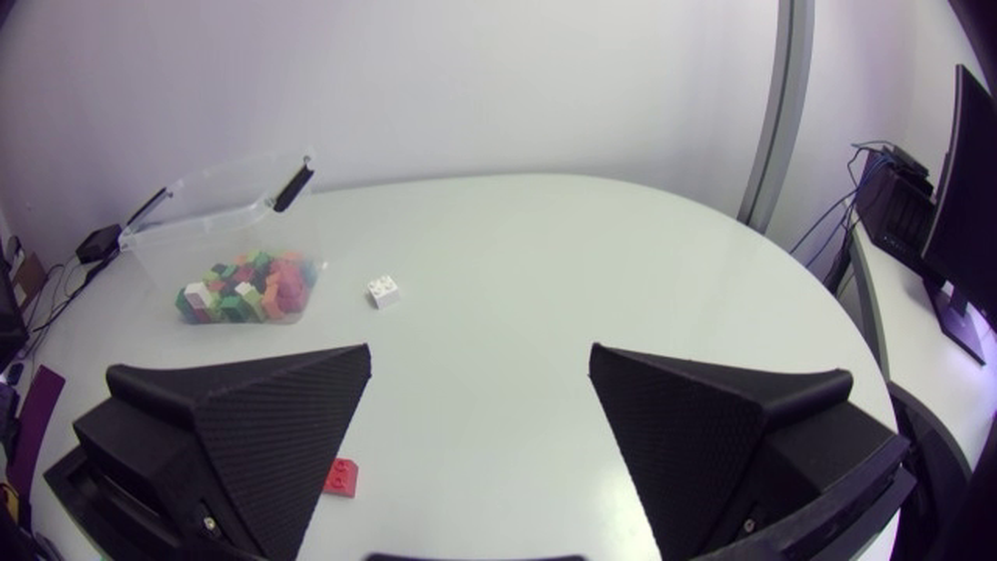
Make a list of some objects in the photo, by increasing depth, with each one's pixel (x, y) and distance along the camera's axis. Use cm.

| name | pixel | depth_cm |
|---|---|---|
| orange toy brick | [341, 477] | 23.8 |
| clear plastic container | [232, 242] | 30.8 |
| white toy brick | [198, 295] | 36.3 |
| orange toy brick | [270, 304] | 38.1 |
| green toy brick | [231, 307] | 38.3 |
| white toy brick | [384, 292] | 42.2 |

